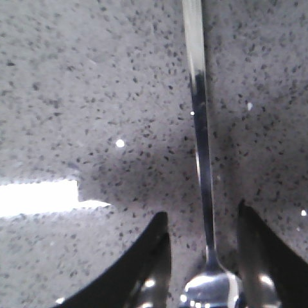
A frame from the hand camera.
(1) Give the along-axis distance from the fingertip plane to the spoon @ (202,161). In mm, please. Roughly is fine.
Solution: Approx. 41 millimeters.
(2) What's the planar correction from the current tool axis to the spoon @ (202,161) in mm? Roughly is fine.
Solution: 2 millimeters left, 11 millimeters up.
